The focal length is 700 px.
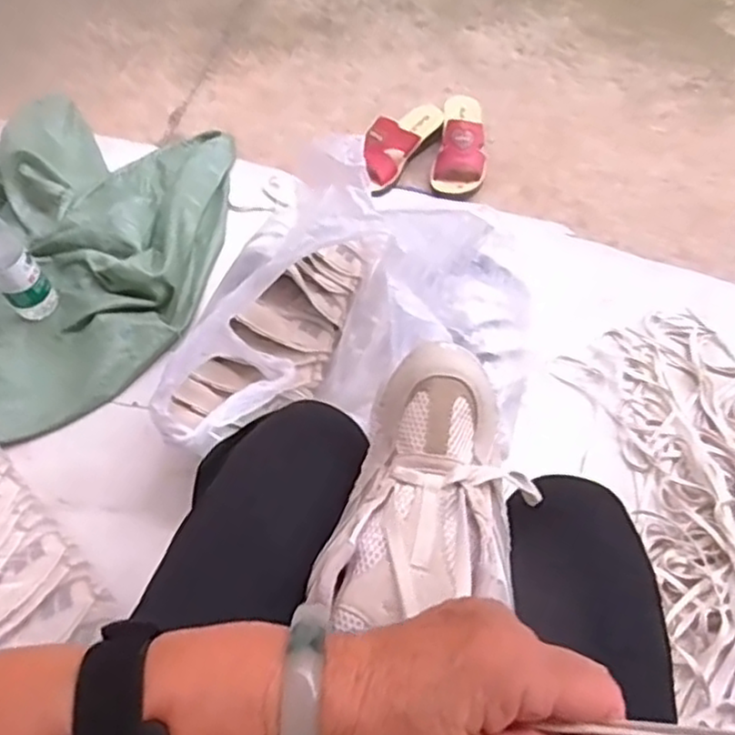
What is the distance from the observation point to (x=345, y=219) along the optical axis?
0.660 m

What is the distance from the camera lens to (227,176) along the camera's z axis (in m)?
1.151

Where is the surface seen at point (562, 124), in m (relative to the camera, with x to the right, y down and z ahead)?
(0.361, -0.451, 1.297)

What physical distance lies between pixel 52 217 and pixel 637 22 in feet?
4.008

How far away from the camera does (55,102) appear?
118.9cm

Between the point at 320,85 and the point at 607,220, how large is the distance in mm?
582

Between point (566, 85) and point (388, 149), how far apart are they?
448mm

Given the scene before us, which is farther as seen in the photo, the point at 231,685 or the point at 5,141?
the point at 5,141

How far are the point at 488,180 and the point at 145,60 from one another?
2.389ft

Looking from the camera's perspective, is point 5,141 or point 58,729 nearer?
point 58,729

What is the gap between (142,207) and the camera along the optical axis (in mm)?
1080

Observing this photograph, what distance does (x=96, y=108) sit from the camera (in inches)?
48.51

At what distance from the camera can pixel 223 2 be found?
4.842 ft

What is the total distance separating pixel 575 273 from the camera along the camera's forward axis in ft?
3.396

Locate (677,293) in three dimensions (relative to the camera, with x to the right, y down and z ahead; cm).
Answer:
(46.1, -11.0, 104.1)

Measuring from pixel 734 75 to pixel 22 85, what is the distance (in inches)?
52.38

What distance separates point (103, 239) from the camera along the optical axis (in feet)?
3.307

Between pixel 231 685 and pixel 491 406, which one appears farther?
pixel 491 406

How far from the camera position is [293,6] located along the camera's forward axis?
145.8 centimetres

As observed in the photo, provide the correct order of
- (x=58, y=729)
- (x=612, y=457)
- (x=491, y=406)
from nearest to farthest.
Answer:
(x=58, y=729), (x=491, y=406), (x=612, y=457)

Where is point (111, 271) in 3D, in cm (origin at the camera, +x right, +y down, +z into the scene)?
(-36.8, -13.8, 100.6)

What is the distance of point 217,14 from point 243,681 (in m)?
1.515

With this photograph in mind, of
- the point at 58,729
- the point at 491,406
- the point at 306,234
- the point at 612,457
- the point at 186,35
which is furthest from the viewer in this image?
the point at 186,35
